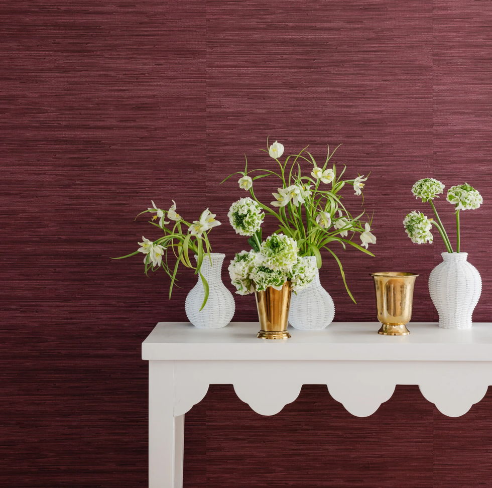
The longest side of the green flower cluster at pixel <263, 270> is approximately 0.2 m.
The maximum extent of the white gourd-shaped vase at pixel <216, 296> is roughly 0.2 m.
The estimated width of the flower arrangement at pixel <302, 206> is 0.4 m.
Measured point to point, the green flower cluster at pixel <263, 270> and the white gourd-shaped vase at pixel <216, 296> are 0.2 m apart.
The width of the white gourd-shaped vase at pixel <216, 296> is 0.1 m.
